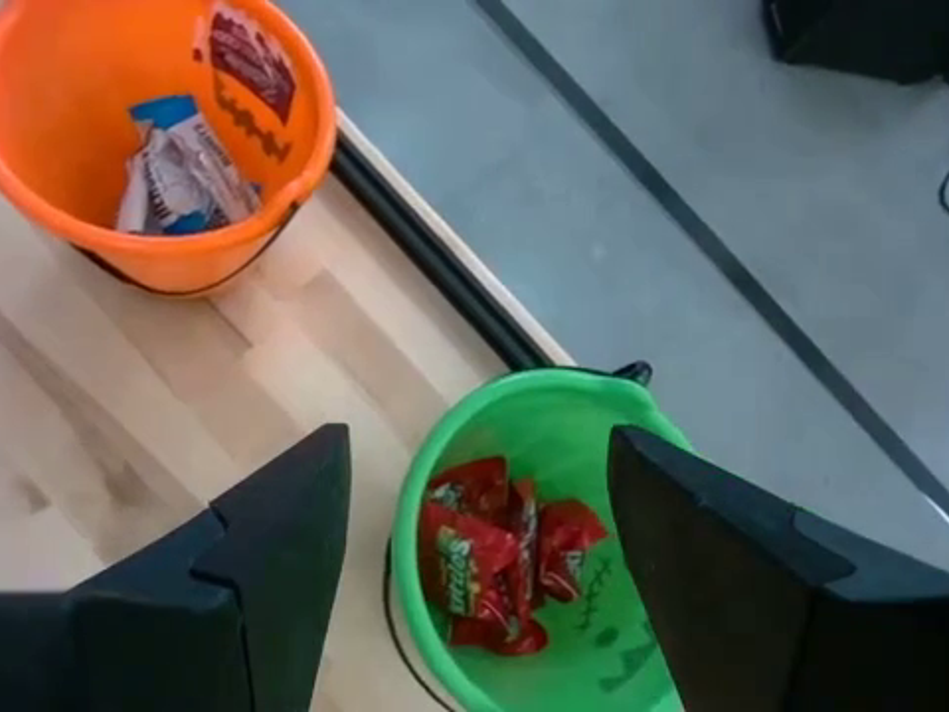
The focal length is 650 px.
<question>Coming at the green pail at pixel <568, 428> from the same side as the orange pail at pixel <147, 135>: is that the right or left in the camera image?
A: left
B: right</question>
<answer>A: left</answer>
<question>Would a sideways shift to the camera's left take the gripper away from or toward the green pail at pixel <568, 428>?
A: toward
B: away from</question>
<answer>B: away from</answer>
<question>Suppose a fan blew on the orange pail at pixel <147, 135> from the side that faces the centre of the picture. Which way would it get pushed, left or right?
A: right
B: left</question>
<answer>B: left</answer>
